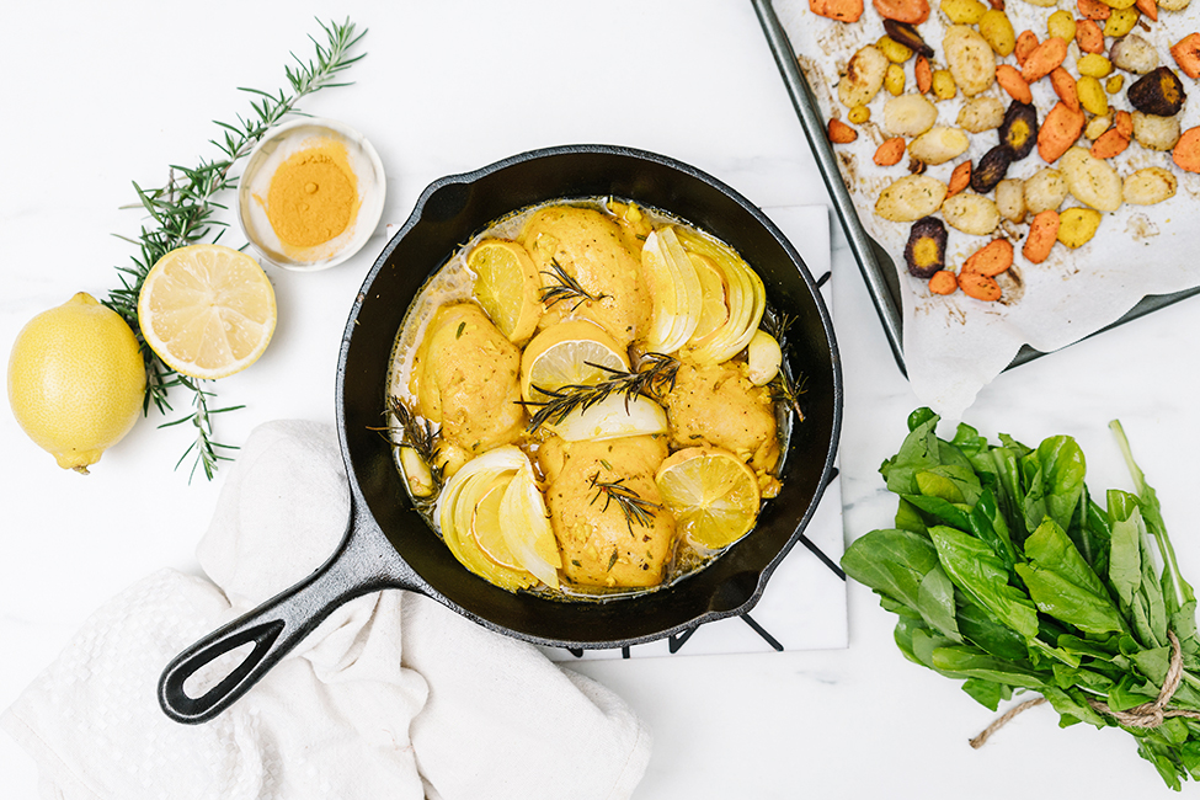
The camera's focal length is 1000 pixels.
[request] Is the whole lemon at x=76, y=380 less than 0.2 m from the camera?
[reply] No.
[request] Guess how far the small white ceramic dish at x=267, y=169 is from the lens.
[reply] 52.9 cm.
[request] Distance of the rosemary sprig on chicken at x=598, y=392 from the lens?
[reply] 46.7 cm.
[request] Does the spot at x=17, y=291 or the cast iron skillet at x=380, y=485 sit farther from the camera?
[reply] The spot at x=17, y=291.
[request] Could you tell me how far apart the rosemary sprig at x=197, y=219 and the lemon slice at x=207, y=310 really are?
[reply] 6.1 cm.
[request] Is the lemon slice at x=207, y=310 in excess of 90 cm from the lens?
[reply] No.
